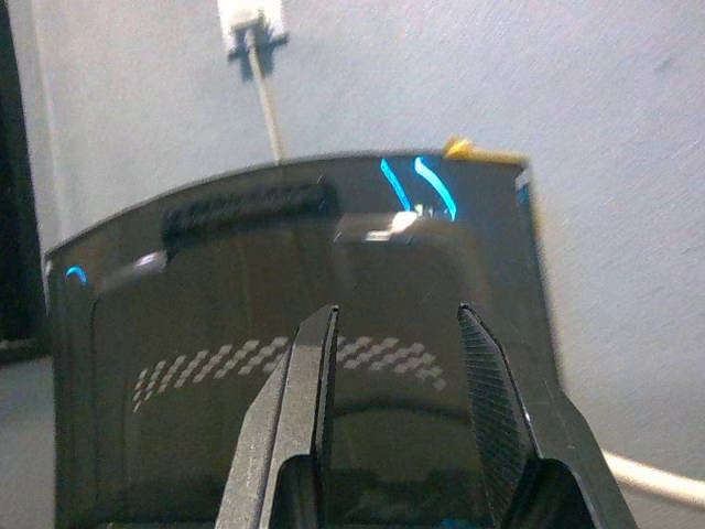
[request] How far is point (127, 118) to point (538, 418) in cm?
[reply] 70.3
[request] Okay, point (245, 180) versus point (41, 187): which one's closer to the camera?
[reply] point (245, 180)
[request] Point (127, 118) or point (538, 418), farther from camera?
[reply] point (127, 118)
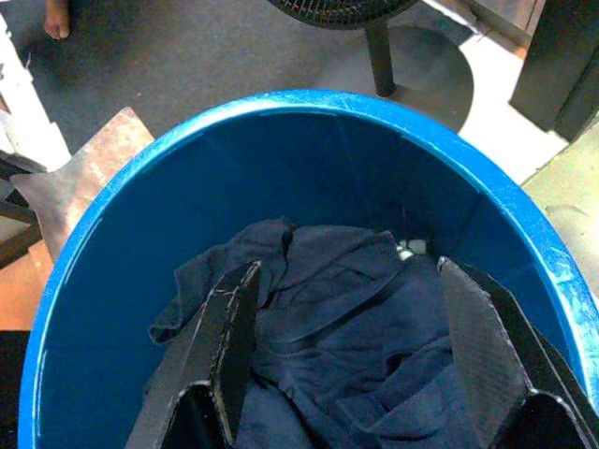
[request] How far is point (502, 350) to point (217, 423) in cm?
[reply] 5.8
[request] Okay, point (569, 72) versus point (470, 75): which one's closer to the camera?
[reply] point (569, 72)
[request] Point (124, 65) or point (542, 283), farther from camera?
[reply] point (124, 65)
